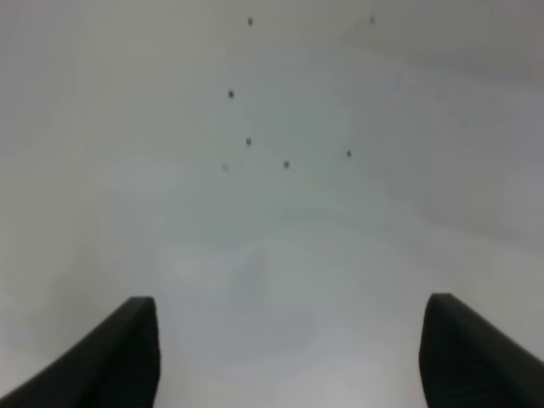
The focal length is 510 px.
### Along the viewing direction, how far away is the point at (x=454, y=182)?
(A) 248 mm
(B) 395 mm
A

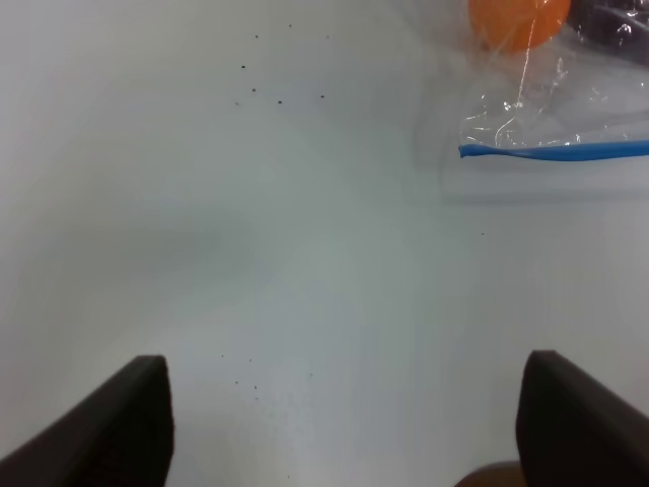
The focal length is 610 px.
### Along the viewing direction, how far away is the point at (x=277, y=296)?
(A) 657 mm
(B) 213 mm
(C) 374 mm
C

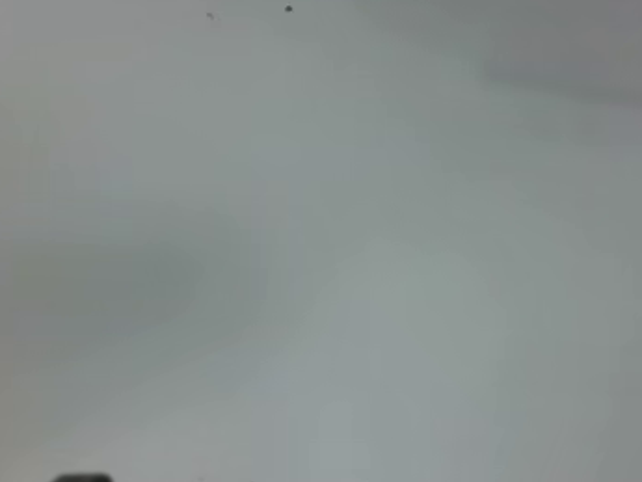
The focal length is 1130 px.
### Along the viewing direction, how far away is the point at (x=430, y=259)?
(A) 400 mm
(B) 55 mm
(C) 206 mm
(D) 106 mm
A

